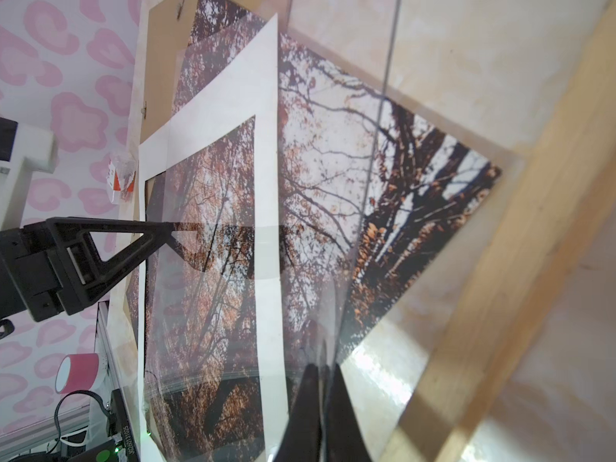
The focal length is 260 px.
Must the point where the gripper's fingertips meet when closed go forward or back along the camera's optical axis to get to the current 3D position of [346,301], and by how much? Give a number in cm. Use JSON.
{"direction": "forward", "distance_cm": 3.2}

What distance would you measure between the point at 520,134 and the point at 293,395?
0.520 ft

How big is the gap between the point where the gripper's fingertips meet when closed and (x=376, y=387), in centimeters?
3.9

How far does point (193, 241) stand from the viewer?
0.244 metres

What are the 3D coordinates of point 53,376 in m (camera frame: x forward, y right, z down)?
(0.591, -0.560, 0.300)

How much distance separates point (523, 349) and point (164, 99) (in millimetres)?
374

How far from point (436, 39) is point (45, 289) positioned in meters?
0.281

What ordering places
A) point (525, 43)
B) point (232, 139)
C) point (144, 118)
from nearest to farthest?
point (525, 43)
point (232, 139)
point (144, 118)

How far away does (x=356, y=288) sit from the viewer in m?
0.123

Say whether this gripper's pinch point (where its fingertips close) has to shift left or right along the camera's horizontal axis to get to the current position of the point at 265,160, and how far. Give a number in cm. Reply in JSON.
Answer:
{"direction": "left", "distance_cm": 3.0}

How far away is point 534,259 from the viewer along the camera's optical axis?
0.212 feet

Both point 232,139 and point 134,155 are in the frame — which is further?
point 134,155

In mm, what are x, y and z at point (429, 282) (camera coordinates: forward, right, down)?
(100, 48, 19)

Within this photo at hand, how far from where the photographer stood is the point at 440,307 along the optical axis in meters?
0.097

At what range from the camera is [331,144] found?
132 millimetres

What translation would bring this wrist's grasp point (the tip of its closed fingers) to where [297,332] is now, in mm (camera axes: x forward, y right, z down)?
(55, -9, 4)

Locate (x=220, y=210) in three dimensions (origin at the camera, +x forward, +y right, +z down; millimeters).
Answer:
(208, -69, -15)

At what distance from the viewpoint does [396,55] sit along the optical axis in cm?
11.0

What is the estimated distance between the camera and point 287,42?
156mm

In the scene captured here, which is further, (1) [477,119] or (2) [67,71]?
(2) [67,71]

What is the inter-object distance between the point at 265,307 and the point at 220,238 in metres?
0.071

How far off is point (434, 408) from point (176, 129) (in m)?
0.311

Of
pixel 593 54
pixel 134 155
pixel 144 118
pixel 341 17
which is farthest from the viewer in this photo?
pixel 134 155

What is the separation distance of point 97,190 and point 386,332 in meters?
0.610

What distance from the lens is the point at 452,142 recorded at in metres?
0.092

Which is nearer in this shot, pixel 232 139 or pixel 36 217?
pixel 232 139

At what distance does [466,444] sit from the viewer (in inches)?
3.57
